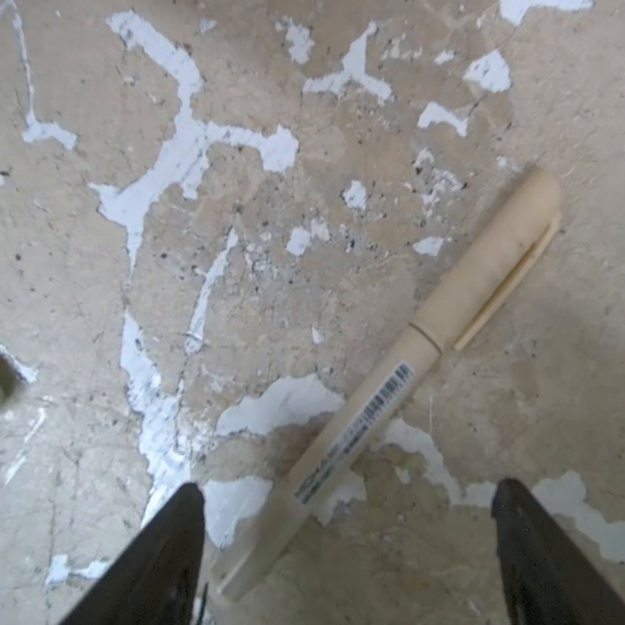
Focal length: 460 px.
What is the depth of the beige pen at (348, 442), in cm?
12.4
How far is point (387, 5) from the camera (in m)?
0.15
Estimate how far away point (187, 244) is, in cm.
13.3
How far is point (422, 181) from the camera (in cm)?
14.2
